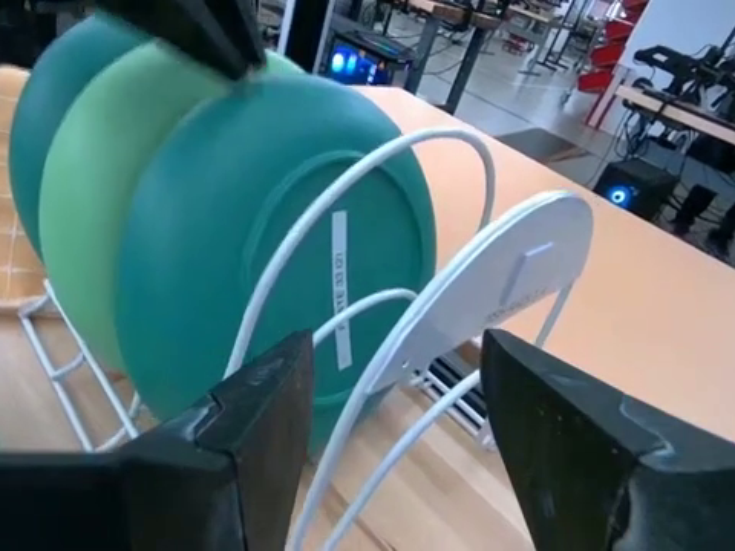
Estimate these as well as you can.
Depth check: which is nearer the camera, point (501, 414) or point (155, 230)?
Point (501, 414).
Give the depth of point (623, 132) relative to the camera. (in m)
2.76 metres.
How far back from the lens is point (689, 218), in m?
2.86 metres.
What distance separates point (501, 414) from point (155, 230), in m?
0.17 metres.
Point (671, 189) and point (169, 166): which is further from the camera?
Point (671, 189).
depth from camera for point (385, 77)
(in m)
2.65 metres.
